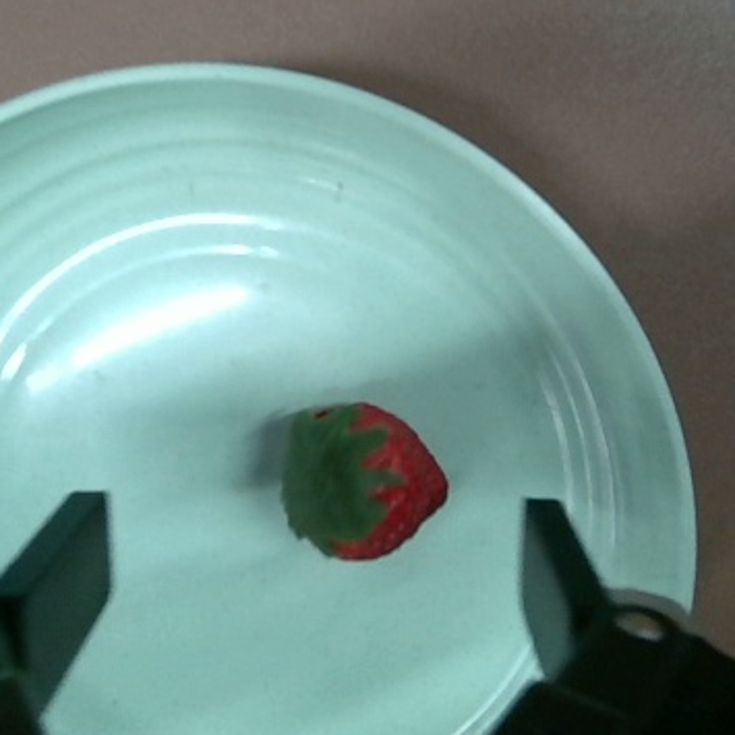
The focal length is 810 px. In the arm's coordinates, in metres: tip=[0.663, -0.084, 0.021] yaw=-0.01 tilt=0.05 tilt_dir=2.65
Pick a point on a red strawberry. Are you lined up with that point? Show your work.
Red strawberry: pixel (363, 483)
Spot straight below the gripper: (316, 552)
Error right in the image ~ 0.011 m
Error up in the image ~ 0.017 m
Image right, in the arm's axes = (cos(yaw), sin(yaw)) = (cos(-0.01), sin(-0.01)) = (1.000, -0.010)
Image up, in the arm's axes = (-sin(yaw), cos(yaw)) = (0.010, 1.000)
Move = error right * image right + error up * image up = 0.011 * (1.000, -0.010) + 0.017 * (0.010, 1.000) = (0.011, 0.017) m
Target = tip + move = (0.663, -0.084) + (0.011, 0.017) = (0.674, -0.067) m
Distance to move = sqrt(0.011**2 + 0.017**2) = 0.02025 m
Lined up (within 0.02 m)? 0.02025 >= 0.02, so no
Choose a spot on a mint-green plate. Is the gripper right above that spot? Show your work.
Mint-green plate: pixel (141, 261)
Spot straight below the gripper: (316, 552)
Error right in the image ~ -0.040 m
Error up in the image ~ 0.059 m
Image right, in the arm's axes = (cos(yaw), sin(yaw)) = (cos(-0.01), sin(-0.01)) = (1.000, -0.010)
Image up, in the arm's axes = (-sin(yaw), cos(yaw)) = (0.010, 1.000)
Move = error right * image right + error up * image up = -0.040 * (1.000, -0.010) + 0.059 * (0.010, 1.000) = (-0.039, 0.059) m
Target = tip + move = (0.663, -0.084) + (-0.039, 0.059) = (0.624, -0.025) m
Distance to move = sqrt((-0.039)**2 + 0.059**2) = 0.071 m
Lined up (within 0.02 m)? 0.071 >= 0.02, so no
